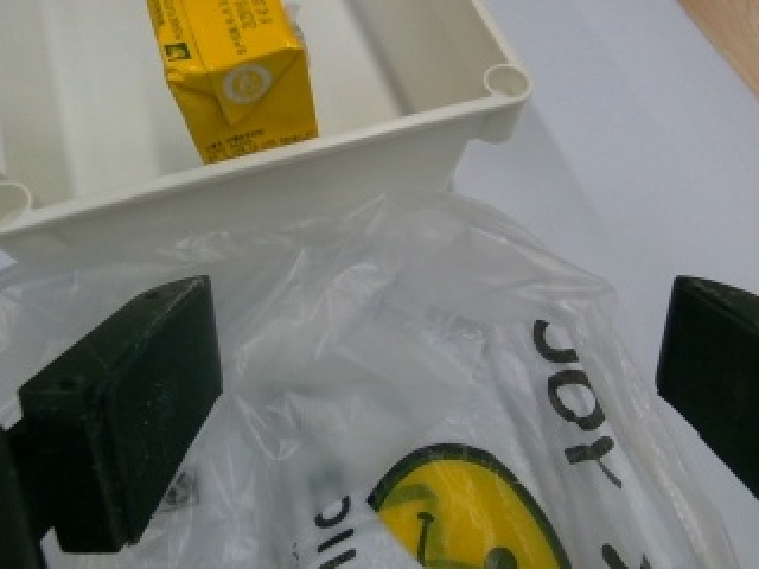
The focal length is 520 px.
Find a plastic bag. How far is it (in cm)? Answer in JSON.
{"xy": [432, 435], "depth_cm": 20.9}
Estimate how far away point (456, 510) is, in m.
0.197
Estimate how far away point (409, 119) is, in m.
0.179
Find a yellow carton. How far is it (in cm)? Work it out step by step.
Position in the image: (231, 46)
Endpoints: (170, 84), (303, 51)
Apparent span = √((303 - 170)² + (84 - 51)²) = 137 px
Actual span ≈ 3.9 cm
Depth = focal length × actual span / apparent span = 520 × 3.9 / 137 = 14.8 cm
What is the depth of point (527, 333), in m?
0.230
